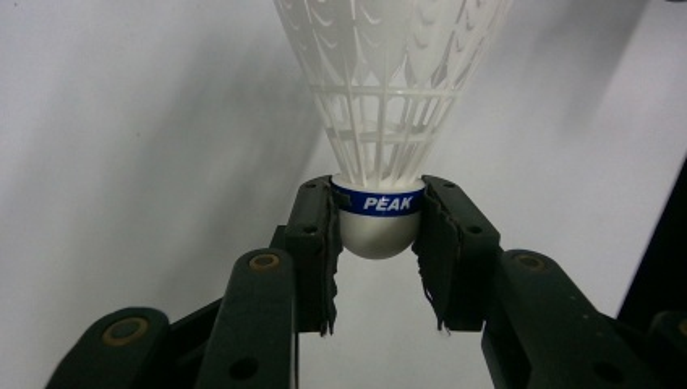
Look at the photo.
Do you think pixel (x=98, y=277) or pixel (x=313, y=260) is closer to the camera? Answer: pixel (x=313, y=260)
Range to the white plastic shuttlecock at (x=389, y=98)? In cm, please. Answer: ~6.8cm
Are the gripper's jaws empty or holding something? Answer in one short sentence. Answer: The jaws are holding a shuttlecock by its base.
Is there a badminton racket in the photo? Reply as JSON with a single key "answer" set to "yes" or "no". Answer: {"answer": "no"}
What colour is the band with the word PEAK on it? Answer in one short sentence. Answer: The band is blue.
